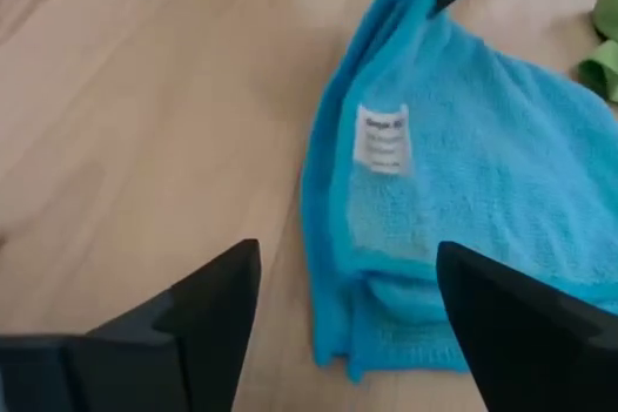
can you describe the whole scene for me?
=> a bright blue, towel-like cloth is folded on a pale wood surface, with a small white label near its left edge. two dark gripper fingers reach in from the bottom of the view. something green is partly visible in the top right corner.
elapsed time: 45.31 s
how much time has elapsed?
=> 45.31 seconds have elapsed.
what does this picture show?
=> a folded blue cloth with a white label on it, lying on a light wooden surface in front of two black gripper fingers.
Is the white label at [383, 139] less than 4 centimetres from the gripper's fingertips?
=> No.
